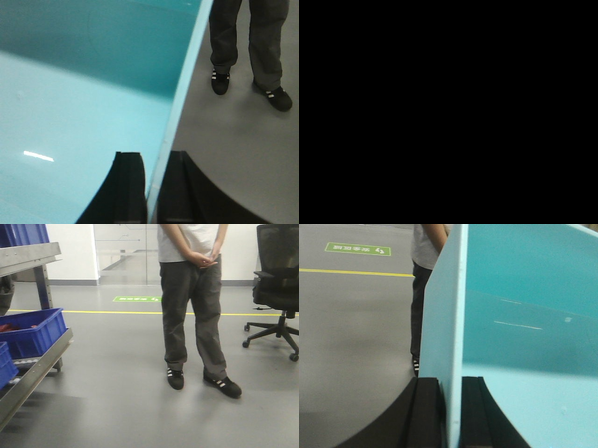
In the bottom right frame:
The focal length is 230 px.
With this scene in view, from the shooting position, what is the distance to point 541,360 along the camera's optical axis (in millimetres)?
245

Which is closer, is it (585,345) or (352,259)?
(585,345)

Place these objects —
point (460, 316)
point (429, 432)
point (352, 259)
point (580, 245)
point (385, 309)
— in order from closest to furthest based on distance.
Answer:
point (429, 432)
point (460, 316)
point (580, 245)
point (385, 309)
point (352, 259)

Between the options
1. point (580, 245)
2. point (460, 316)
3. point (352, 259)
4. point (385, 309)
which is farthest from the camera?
point (352, 259)

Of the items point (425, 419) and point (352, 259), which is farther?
point (352, 259)

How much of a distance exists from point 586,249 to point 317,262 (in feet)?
9.230

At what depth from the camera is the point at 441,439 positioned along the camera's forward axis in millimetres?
84

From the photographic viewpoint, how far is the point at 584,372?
259 mm

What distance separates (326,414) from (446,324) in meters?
1.331

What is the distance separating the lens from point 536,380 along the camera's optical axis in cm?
23.6

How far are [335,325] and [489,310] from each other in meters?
1.726

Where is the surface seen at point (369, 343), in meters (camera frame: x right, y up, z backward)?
(-0.527, -0.125, -1.653)

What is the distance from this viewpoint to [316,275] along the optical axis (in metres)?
2.281

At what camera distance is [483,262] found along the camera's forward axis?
22.4 cm

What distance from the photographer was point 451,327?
12.1 cm

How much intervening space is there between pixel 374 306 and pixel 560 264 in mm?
1925

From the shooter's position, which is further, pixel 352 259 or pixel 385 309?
pixel 352 259

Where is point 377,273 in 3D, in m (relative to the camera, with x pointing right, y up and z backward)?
(-0.710, 0.568, -2.497)

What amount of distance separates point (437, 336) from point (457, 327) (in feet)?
0.149

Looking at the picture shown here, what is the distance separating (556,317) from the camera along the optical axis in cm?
26.5

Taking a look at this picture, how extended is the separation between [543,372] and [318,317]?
6.164 feet

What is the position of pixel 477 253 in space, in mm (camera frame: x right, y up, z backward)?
(32, 67, -216)

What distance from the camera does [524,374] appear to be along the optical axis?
23.6 centimetres
